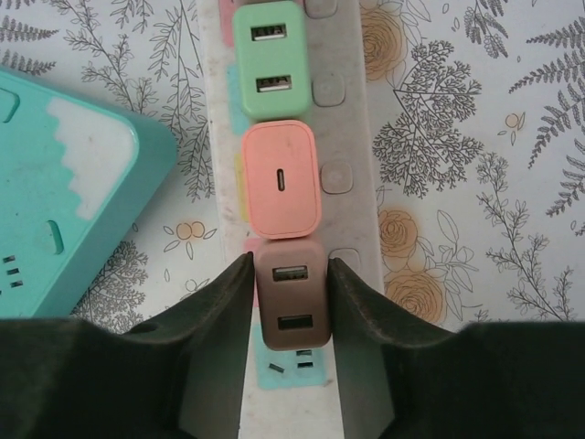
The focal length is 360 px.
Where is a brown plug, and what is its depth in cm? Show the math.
Pixel: (291, 293)
Endpoints: (289, 240), (298, 349)
Size in the image = sqrt((298 - 289)**2 + (349 - 240)**2) = 109 px
True size ~ 4.0 cm
Depth = focal length * true size / size in the image = 360 * 4.0 / 109 = 13.2 cm
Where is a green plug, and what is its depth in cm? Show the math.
Pixel: (268, 59)
Endpoints: (235, 64), (307, 57)
Size in the image = sqrt((307 - 235)**2 + (64 - 57)**2) = 72 px
True size ~ 2.6 cm
Depth = focal length * true size / size in the image = 360 * 2.6 / 72 = 13.0 cm
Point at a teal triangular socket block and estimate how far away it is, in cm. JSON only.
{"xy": [74, 201], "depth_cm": 16.2}
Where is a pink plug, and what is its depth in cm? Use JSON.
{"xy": [281, 179], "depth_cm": 13.0}
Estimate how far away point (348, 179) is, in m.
0.17
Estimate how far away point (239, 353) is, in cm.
11.0
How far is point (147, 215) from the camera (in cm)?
20.6
